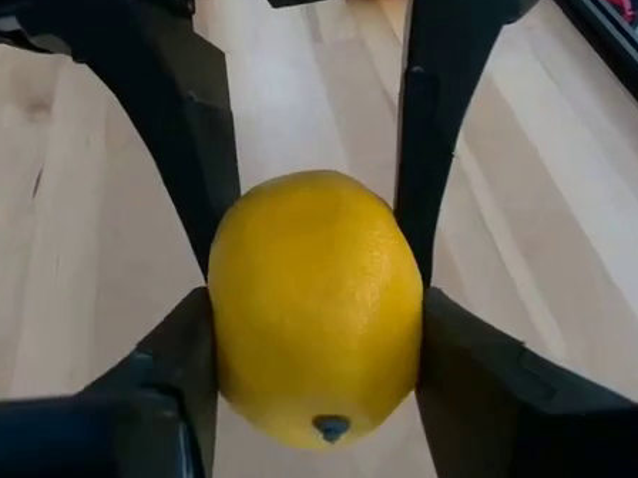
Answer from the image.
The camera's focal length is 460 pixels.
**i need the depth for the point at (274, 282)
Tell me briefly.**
8.4 cm.

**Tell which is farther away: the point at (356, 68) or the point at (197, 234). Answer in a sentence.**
I think the point at (356, 68).

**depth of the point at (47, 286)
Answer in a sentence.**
The depth is 29.3 cm.

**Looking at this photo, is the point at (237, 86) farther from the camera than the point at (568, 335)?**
yes

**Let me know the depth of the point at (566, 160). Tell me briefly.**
Around 36.7 cm.

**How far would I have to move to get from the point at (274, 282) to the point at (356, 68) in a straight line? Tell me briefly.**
36.9 cm

